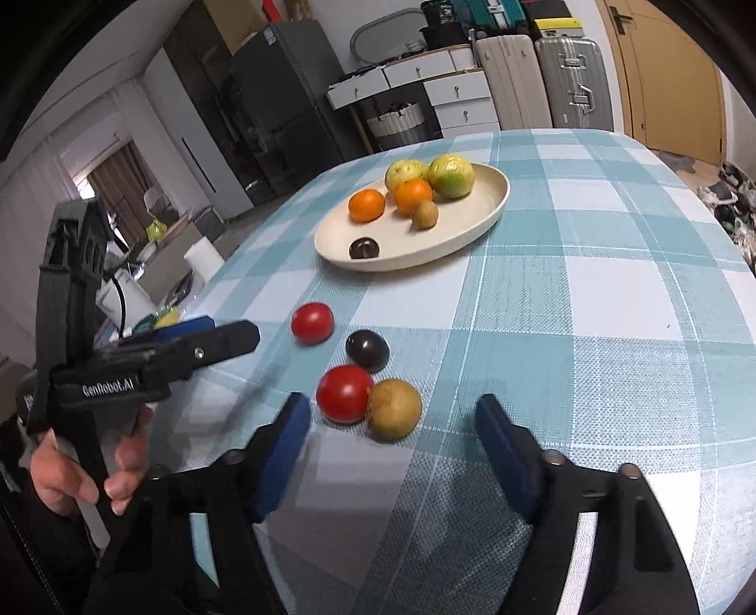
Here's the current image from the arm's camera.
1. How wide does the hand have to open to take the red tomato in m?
0.033 meters
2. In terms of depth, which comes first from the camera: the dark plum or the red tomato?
the dark plum
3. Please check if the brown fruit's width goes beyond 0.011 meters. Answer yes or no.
yes
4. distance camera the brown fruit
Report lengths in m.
0.125 meters
